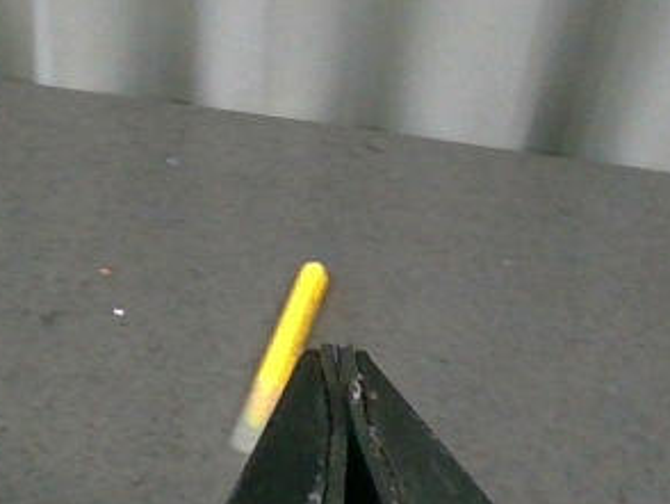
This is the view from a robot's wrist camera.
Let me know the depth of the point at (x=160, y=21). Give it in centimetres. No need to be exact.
65 centimetres
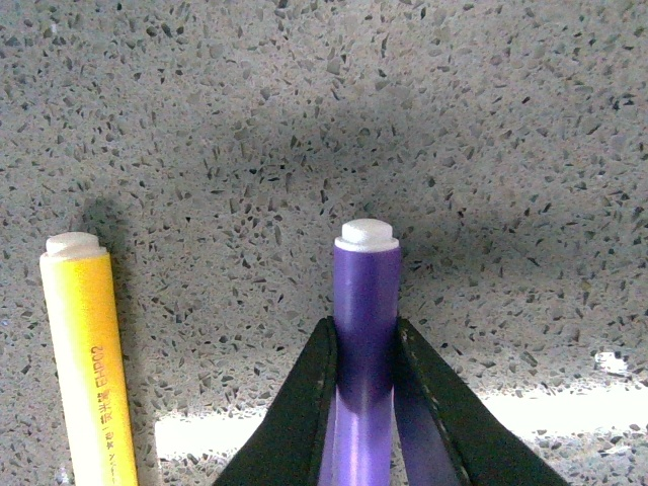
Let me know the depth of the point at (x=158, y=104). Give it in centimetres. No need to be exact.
10 centimetres
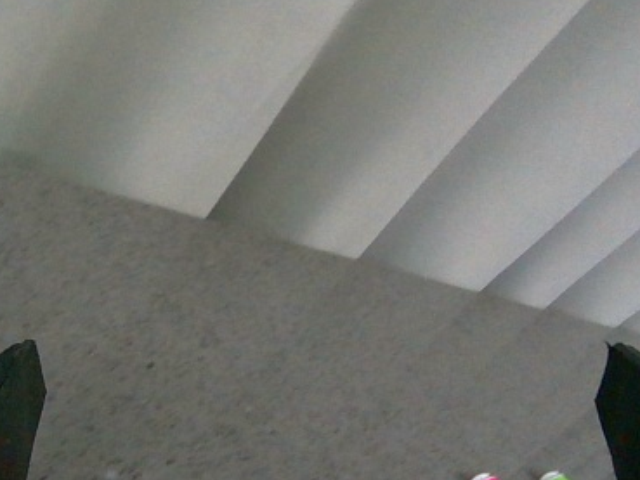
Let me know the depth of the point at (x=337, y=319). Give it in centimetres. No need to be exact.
44 centimetres
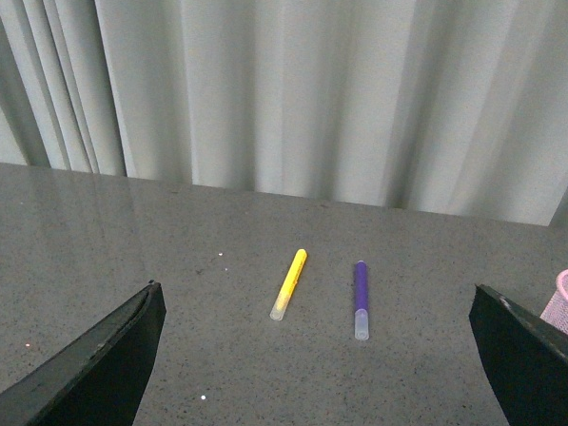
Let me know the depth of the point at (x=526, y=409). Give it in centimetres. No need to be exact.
8 centimetres
